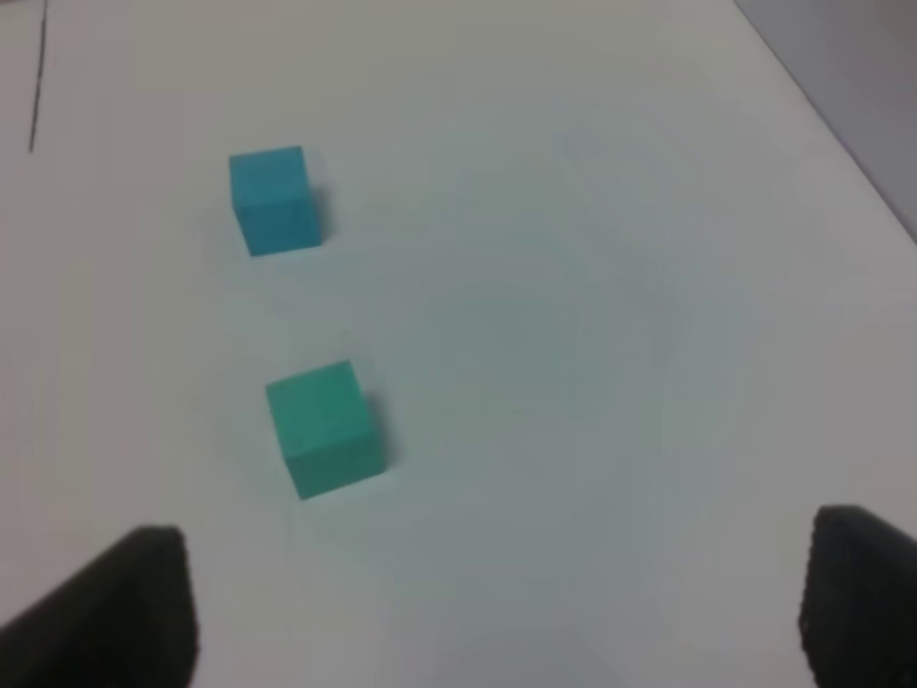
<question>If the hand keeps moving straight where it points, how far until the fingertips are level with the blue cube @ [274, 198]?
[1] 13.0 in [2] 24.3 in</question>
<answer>1</answer>
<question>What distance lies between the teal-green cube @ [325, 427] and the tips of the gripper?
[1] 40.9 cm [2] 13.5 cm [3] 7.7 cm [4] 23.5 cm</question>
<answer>4</answer>
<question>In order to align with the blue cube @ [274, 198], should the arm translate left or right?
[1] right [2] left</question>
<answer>2</answer>
